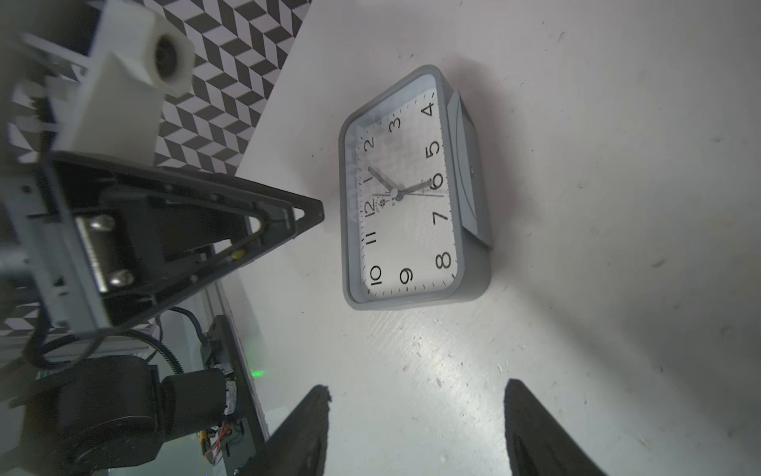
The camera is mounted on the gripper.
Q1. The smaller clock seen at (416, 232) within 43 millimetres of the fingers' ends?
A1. No

